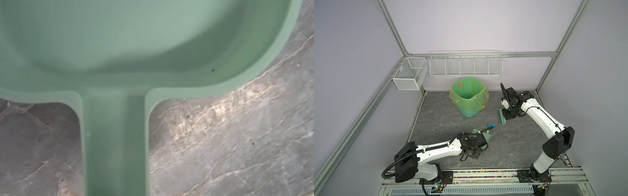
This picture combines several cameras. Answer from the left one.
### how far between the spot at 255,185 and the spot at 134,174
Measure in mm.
111 mm

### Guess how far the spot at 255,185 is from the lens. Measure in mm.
168 mm

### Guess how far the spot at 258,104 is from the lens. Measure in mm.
156 mm

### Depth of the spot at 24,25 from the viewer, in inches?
5 in

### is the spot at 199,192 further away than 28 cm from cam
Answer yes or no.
no

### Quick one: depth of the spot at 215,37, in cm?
13 cm

